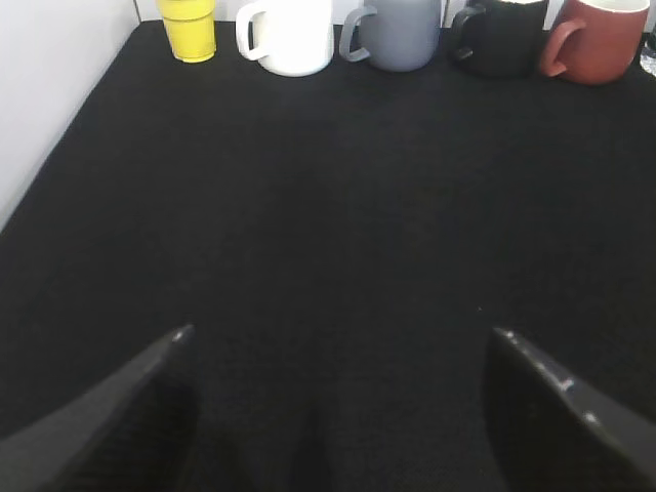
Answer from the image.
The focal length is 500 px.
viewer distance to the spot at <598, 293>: 14 in
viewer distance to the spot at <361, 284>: 14 in
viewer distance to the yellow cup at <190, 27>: 21 in
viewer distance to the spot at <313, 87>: 21 in
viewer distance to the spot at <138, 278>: 14 in
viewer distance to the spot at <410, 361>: 12 in
